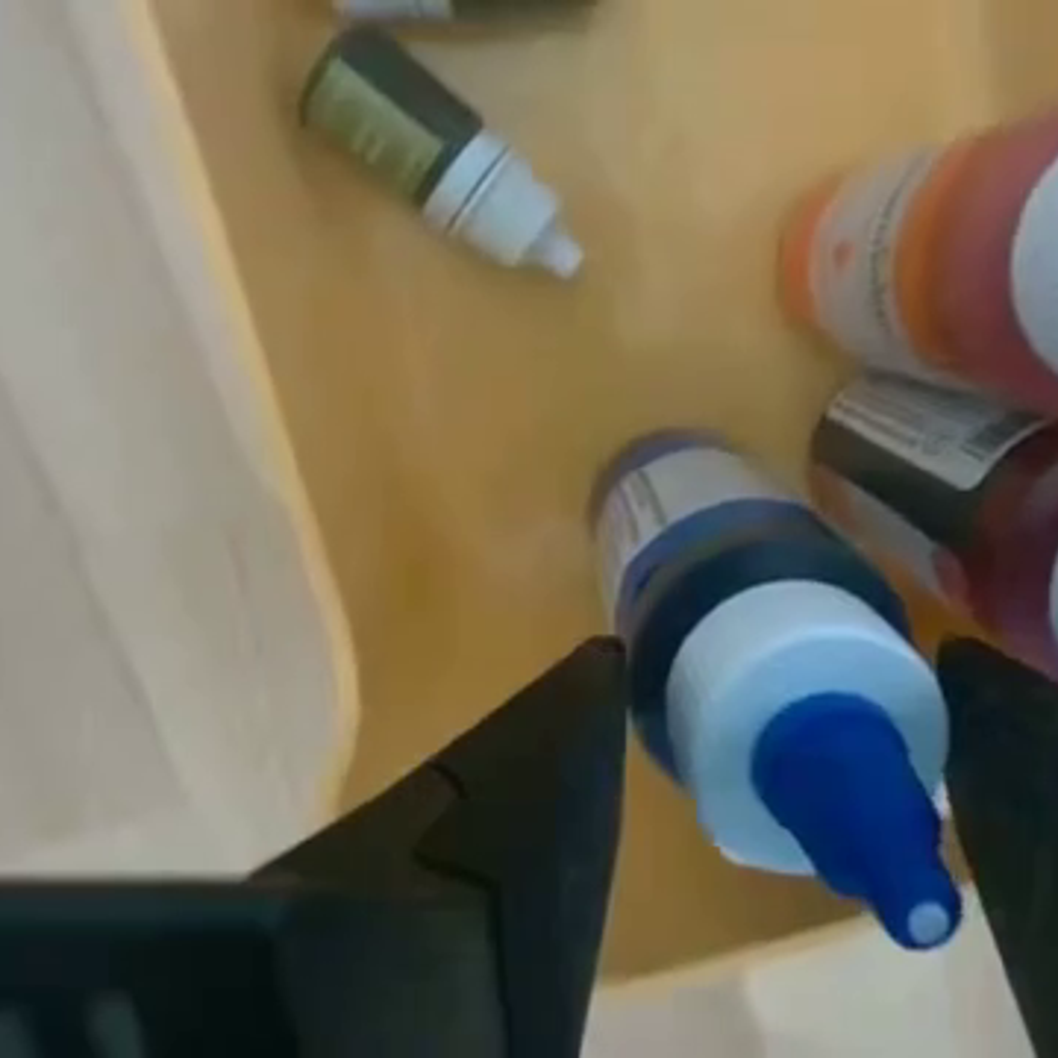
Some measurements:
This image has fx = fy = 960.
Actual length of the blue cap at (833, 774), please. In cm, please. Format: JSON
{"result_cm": 2.3}
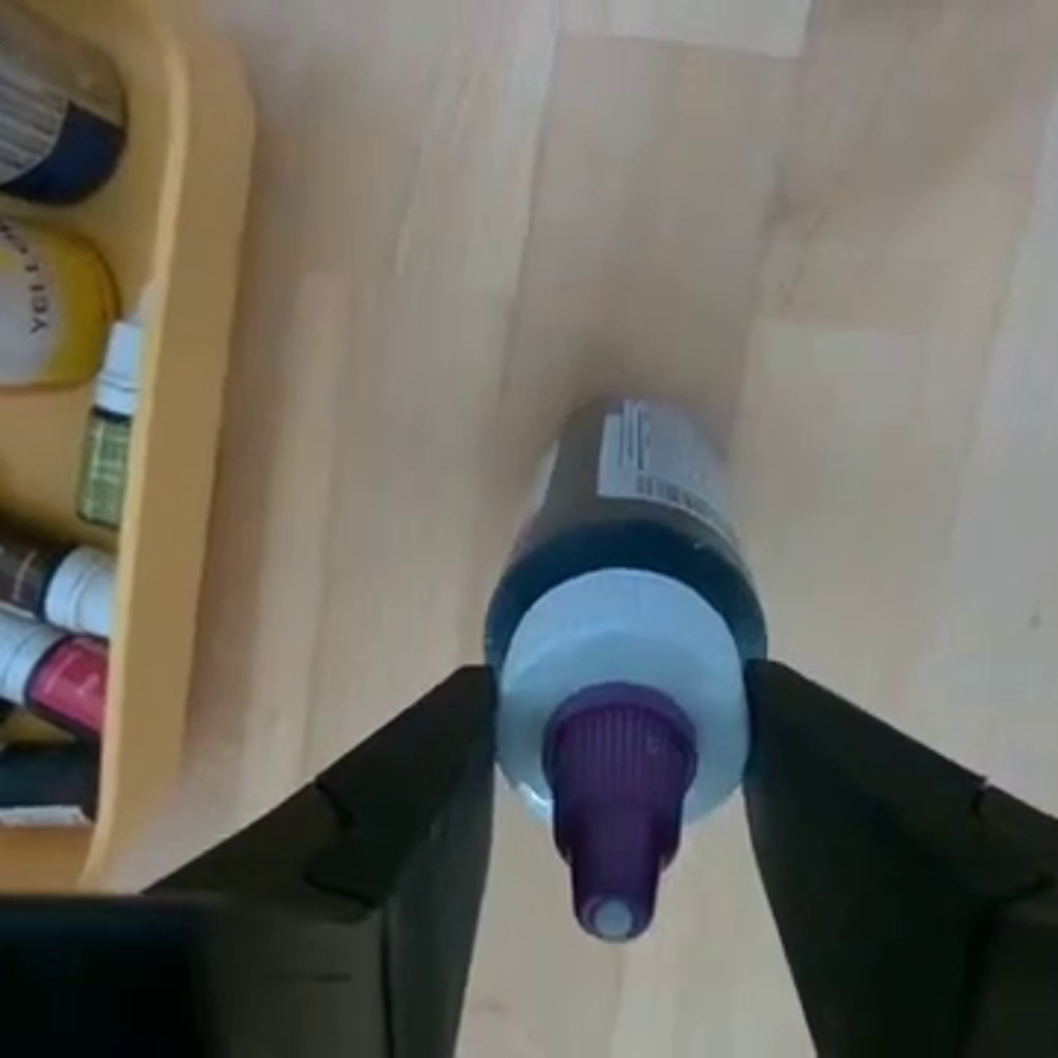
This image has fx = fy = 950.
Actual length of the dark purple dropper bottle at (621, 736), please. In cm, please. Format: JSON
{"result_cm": 2.3}
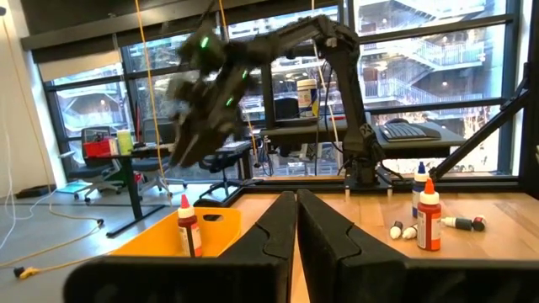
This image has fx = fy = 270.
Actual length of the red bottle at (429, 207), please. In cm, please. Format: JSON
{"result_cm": 11.9}
